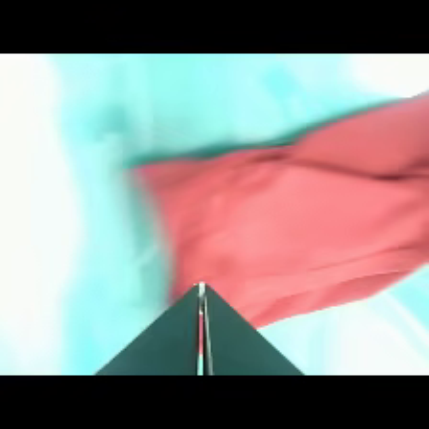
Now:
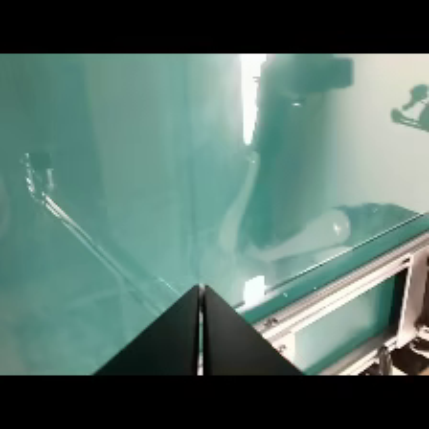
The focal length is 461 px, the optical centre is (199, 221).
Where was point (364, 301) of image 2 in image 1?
out of view
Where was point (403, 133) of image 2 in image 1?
out of view
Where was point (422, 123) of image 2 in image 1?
out of view
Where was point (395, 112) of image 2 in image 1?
out of view
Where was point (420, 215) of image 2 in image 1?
out of view
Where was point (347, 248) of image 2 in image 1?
out of view
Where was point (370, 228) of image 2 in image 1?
out of view
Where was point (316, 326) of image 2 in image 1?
out of view
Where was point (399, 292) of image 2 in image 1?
out of view
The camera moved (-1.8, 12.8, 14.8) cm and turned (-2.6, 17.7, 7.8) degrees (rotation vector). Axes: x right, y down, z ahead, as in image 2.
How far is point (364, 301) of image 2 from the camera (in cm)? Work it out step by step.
Match in image 1: out of view, so can't triangulate
Estimated depth ≈ 55.6 cm
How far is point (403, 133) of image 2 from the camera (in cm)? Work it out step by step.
Match in image 1: out of view, so can't triangulate
Estimated depth ≈ 48.4 cm
